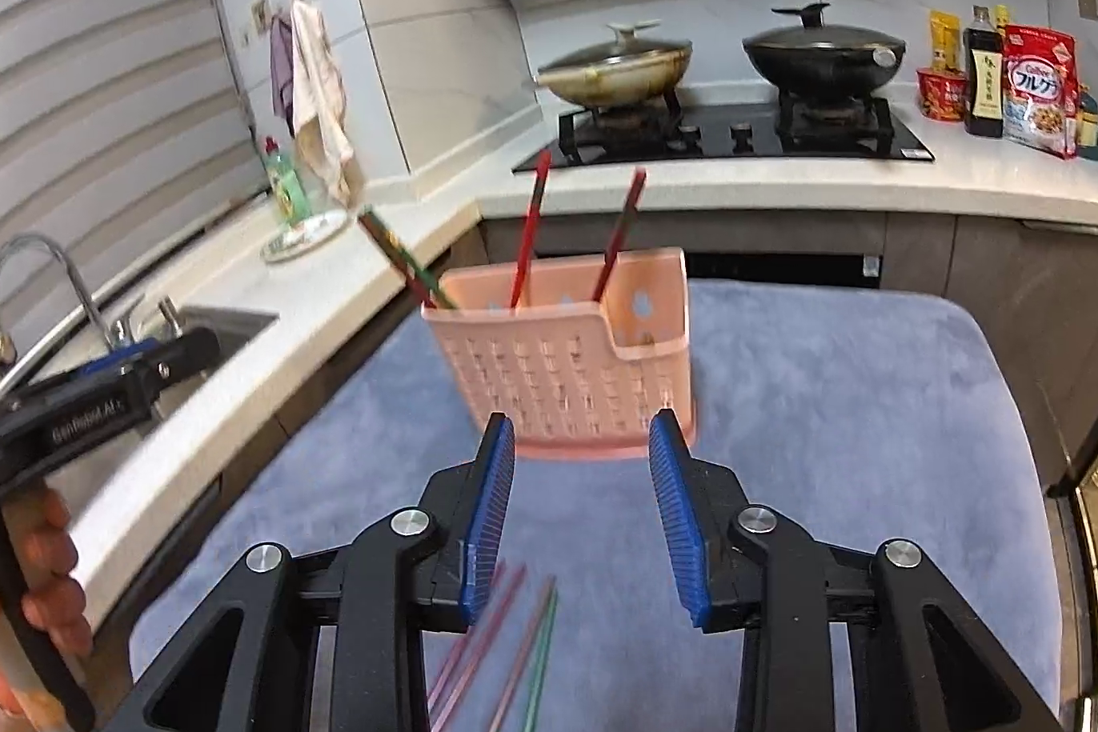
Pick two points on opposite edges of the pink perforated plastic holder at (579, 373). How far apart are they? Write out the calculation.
Real size ≈ 16.1 cm
Edges: (551, 260), (570, 458)
Size in pixels = √((570 − 551)² + (458 − 260)²) = 199 px
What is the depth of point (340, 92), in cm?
82.7
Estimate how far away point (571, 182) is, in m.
0.81
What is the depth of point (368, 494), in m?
0.39
